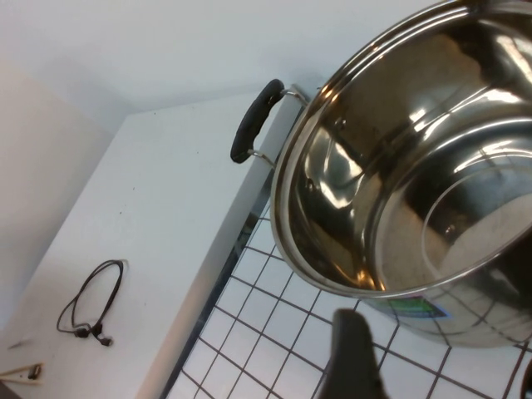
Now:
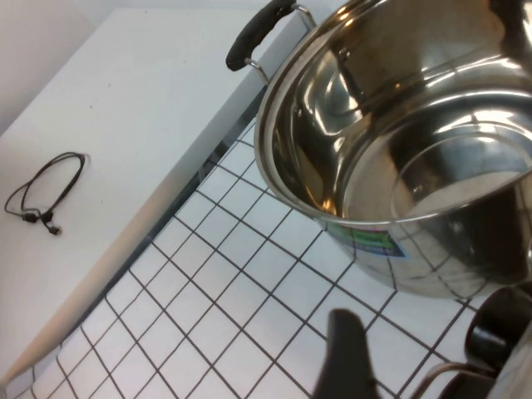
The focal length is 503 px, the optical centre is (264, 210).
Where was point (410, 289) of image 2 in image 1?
[463, 344]
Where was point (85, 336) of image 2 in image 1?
out of view
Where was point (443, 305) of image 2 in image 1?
[502, 353]
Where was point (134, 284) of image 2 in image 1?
[189, 385]
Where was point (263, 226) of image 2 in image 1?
[303, 301]
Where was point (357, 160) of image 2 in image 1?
[377, 221]
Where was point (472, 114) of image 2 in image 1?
[481, 149]
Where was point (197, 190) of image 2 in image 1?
[232, 276]
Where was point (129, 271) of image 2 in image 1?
[182, 371]
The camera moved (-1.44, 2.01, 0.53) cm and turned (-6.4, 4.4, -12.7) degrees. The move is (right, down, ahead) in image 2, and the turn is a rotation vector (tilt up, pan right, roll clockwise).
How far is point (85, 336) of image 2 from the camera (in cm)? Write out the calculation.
Match in image 1: out of view, so can't triangulate
Depth ≈ 56.4 cm
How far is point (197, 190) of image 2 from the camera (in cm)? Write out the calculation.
Match in image 1: (232, 276)
Lens distortion: small
Corrected for the turn = (232, 276) rotated by (6.4, -4.4, 12.7) degrees = (186, 207)
Disparity in y = 207 - 190 = 17 px
Pixels from centre = 207 - 210 = -3 px
Depth = (focal length * move down - pixels from centre * move ahead) / disparity = (503 * 2.01 - (-3) * 0.53) / 17 = (1011.03 - (-1.59)) / 17 = 1012.62 / 17 = 59.6 cm
